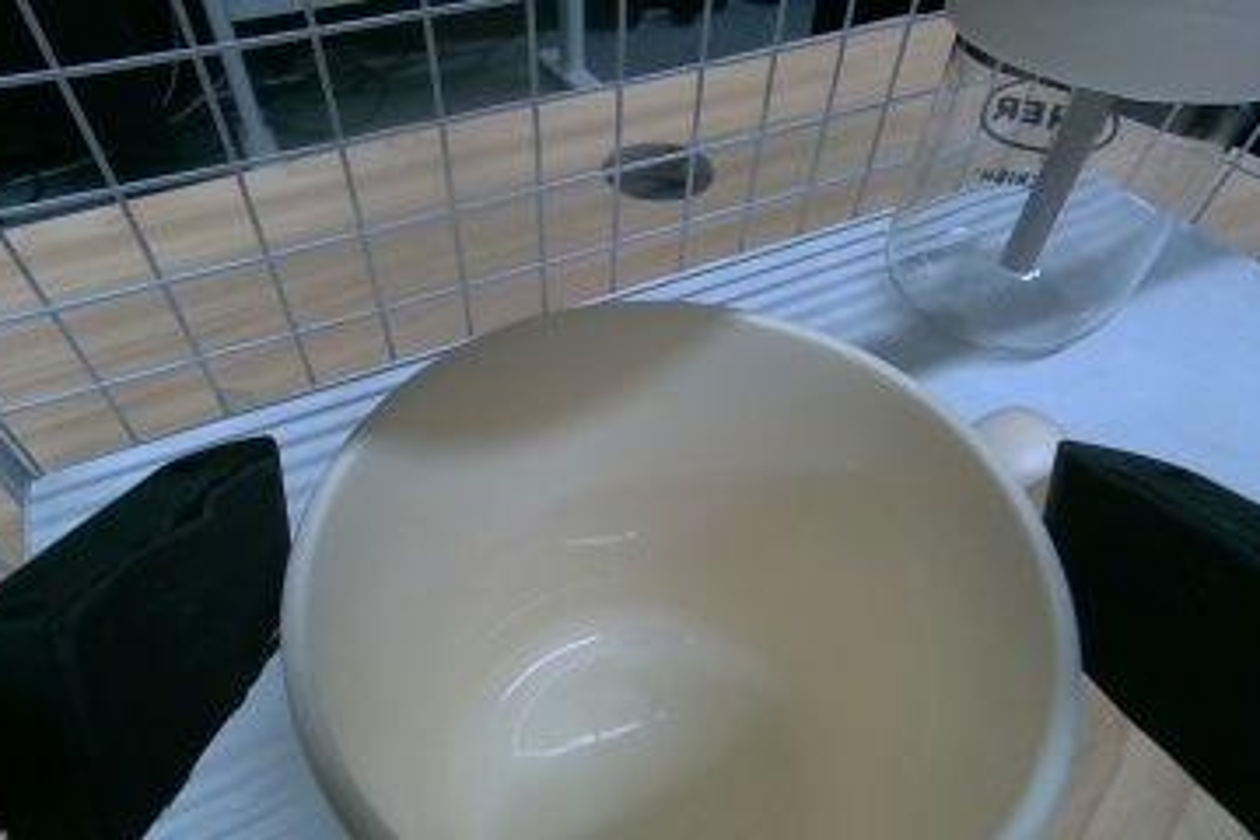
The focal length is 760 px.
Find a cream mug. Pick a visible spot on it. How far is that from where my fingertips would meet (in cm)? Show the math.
Where the fingertips would meet: at (646, 470), depth ≈ 11.4 cm
Cream mug: at (663, 579), depth ≈ 11.6 cm
Forward = object depth − fingertip depth = 11.6 − 11.4 = 0.2 cm
Right of the fingertips ≈ 0.3 cm
Down from the fingertips ≈ 1.7 cm
Total distance = √(forward² + right² + down²) = √(0.2² + 0.3² + 1.7²) = 1.7 cm
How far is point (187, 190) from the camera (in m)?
0.322
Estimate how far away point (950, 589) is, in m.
0.084
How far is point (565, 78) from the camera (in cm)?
149.3
